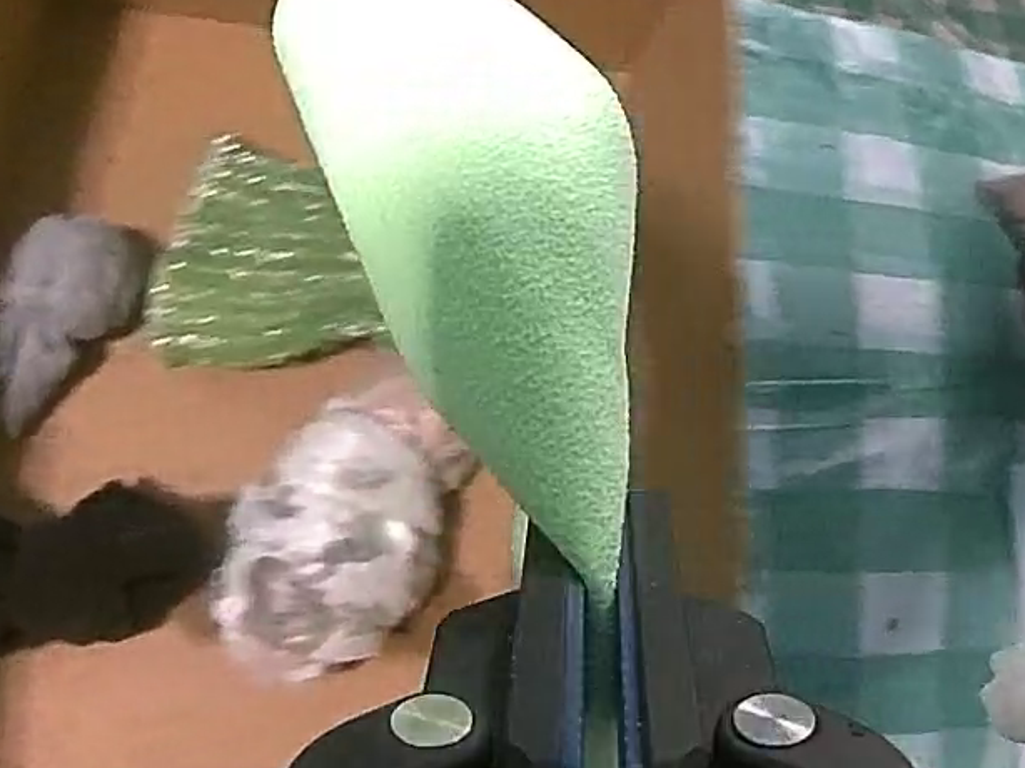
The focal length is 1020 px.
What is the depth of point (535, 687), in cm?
8.6
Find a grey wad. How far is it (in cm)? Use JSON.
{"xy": [57, 296], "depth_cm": 27.7}
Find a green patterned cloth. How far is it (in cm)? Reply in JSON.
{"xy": [256, 277], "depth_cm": 31.0}
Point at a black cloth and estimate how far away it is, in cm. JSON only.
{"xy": [39, 561], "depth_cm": 24.3}
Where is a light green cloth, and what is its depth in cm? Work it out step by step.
Pixel: (483, 214)
Opposite edges: (379, 311), (636, 202)
Span in pixels = sqrt((636 - 379)^2 + (311 - 202)^2) = 279 px
Actual span ≈ 3.2 cm
Distance = focal length * actual span / span in pixels = 1020 * 3.2 / 279 = 11.7 cm
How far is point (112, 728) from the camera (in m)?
0.264
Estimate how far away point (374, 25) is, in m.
0.114
